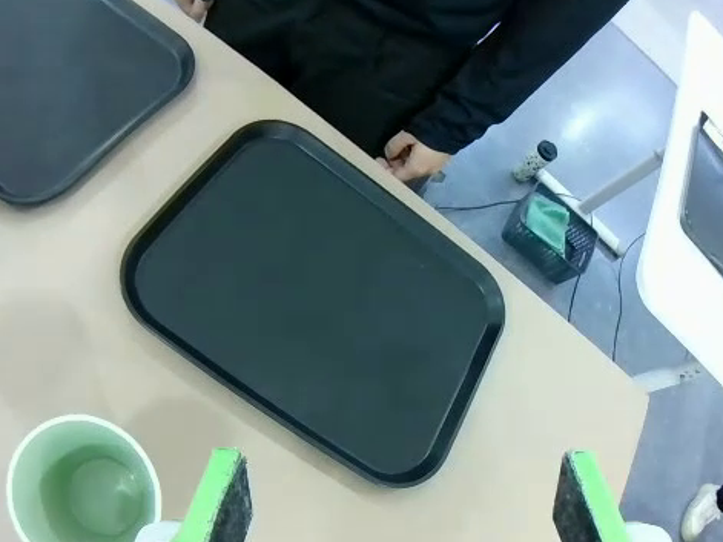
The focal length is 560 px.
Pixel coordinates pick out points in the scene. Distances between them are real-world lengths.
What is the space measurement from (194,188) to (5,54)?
27.9cm

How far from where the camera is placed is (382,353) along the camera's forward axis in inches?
20.68

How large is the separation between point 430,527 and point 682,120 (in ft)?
3.109

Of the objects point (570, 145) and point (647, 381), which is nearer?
point (647, 381)

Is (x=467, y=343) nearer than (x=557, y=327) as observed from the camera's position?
Yes

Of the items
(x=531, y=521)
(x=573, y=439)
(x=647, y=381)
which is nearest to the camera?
(x=531, y=521)

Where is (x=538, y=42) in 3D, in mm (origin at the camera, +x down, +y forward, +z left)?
(-258, 563, -192)

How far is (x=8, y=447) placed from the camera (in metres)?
0.370

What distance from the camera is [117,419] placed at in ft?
1.361

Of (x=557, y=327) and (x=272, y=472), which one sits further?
(x=557, y=327)

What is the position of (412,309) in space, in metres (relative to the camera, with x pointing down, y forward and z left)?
(0.038, 0.555, -0.051)

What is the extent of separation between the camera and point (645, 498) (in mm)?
1668

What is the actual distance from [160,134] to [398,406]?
1.167 ft

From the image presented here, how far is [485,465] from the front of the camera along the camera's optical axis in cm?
52.4

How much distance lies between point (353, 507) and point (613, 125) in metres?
2.344

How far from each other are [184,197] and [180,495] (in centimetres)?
26.6

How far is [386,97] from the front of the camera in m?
0.697

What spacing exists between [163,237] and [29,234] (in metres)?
0.127

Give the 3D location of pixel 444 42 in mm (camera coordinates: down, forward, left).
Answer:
(-269, 609, -93)

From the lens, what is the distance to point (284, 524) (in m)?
0.433

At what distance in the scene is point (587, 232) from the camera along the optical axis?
73.37 inches

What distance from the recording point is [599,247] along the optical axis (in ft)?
6.429

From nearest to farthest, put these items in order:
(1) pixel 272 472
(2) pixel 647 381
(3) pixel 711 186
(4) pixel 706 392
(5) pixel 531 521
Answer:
(1) pixel 272 472, (5) pixel 531 521, (3) pixel 711 186, (2) pixel 647 381, (4) pixel 706 392
